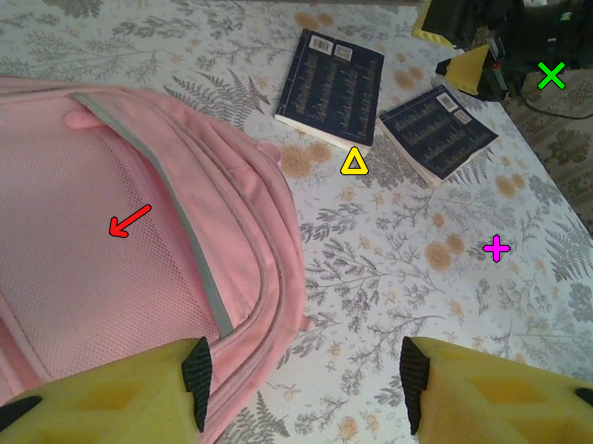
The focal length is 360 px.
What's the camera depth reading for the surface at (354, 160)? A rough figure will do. 476 millimetres
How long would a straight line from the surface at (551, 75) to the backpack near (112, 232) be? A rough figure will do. 402 millimetres
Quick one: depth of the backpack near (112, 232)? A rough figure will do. 231 millimetres
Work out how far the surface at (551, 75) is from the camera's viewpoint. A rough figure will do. 338 millimetres
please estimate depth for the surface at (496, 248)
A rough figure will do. 510 millimetres
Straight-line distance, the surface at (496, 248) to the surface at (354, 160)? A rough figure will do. 242 millimetres
